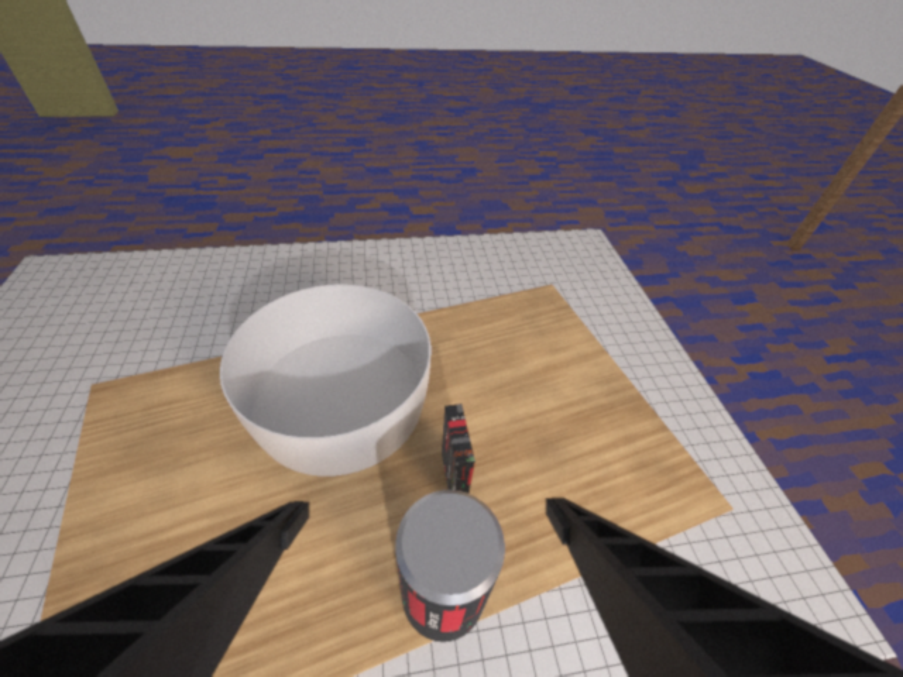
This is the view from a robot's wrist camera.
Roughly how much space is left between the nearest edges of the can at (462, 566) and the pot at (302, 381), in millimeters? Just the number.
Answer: 89
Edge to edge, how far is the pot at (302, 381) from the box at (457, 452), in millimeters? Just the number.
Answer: 30
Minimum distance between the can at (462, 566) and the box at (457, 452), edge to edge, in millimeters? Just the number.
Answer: 37
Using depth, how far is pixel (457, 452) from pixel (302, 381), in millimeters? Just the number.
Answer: 219
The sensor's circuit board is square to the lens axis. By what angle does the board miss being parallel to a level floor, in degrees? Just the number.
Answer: 43
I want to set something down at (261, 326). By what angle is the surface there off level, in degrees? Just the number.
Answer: 88
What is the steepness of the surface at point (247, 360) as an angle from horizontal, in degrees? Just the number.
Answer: 85
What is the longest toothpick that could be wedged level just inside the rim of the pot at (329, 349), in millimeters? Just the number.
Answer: 190
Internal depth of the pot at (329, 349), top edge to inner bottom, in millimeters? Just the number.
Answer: 73
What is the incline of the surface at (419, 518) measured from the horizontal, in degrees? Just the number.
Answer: 1
